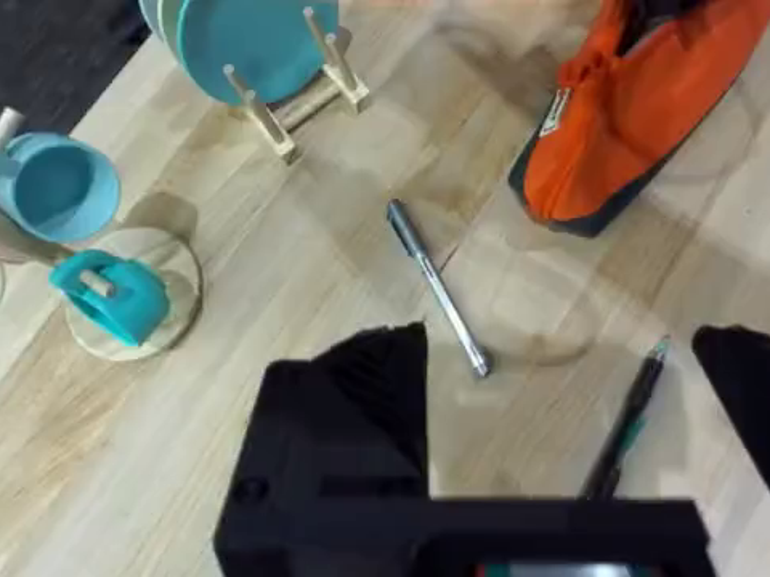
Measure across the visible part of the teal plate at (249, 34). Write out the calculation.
Actual size ≈ 10.1 cm
Opposite edges: (178, 52), (320, 52)
Size in the image = 320 − 178 = 142 px
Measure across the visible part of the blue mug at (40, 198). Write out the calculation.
Actual size ≈ 5.4 cm
Opposite edges: (40, 133), (40, 236)
Size in the image = 236 − 133 = 103 px
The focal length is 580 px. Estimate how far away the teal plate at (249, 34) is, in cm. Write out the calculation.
Depth = focal length × actual size / size in the image = 580 × 10.1 / 142 = 41.3 cm
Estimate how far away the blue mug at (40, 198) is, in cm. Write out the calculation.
Depth = focal length × actual size / size in the image = 580 × 5.4 / 103 = 30.4 cm
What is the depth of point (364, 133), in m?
0.444
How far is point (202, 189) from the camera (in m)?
0.446
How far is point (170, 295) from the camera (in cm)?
41.9
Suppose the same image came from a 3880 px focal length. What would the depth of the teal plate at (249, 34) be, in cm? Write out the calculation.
Depth = focal length × actual size / size in the image = 3880 × 10.1 / 142 = 276.0 cm
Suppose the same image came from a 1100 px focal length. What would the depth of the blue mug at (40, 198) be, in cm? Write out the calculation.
Depth = focal length × actual size / size in the image = 1100 × 5.4 / 103 = 57.7 cm
